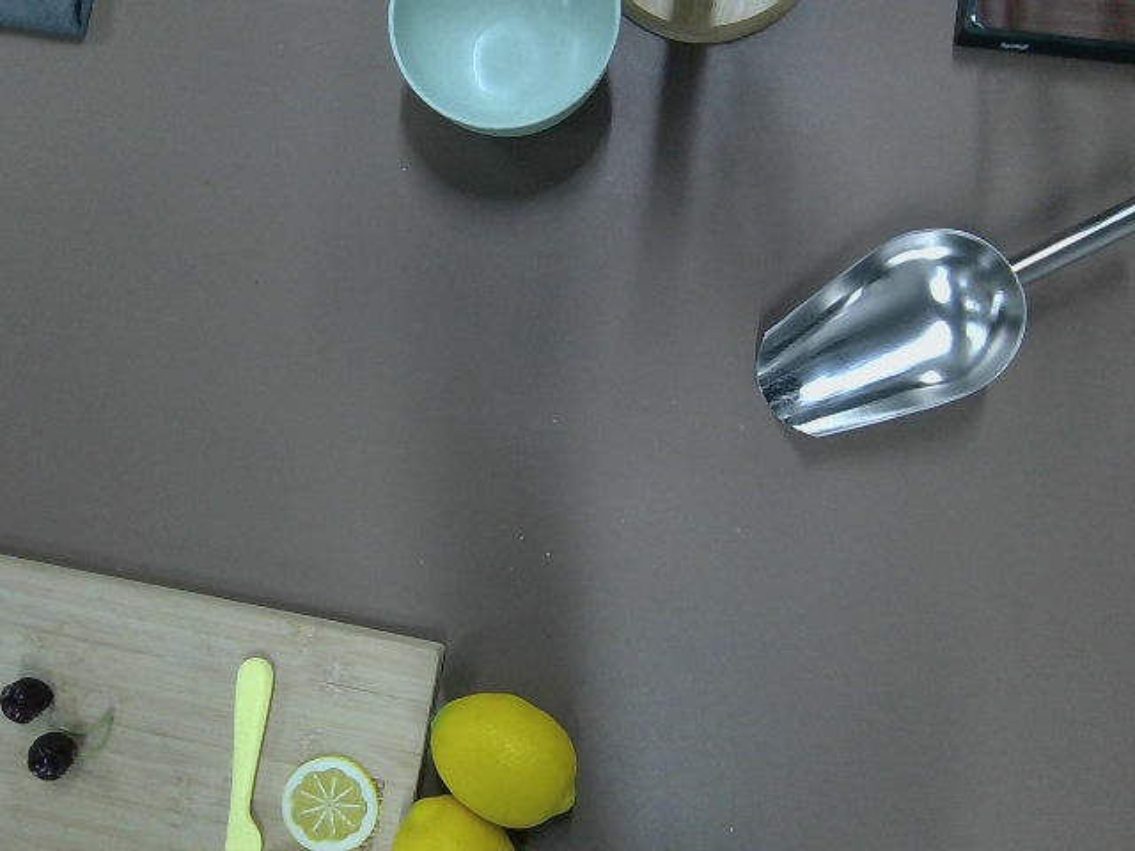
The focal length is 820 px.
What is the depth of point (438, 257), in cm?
52.5
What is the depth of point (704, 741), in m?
0.50
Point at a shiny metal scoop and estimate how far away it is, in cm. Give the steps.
Location: (919, 323)
Endpoints: (925, 231), (978, 389)
Span in the image = sqrt((978 - 925)^2 + (389 - 231)^2) = 167 px
Physical span: about 9.5 cm
Depth = focal length * physical span / span in the image = 820 * 9.5 / 167 = 46.6 cm
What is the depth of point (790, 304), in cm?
50.8
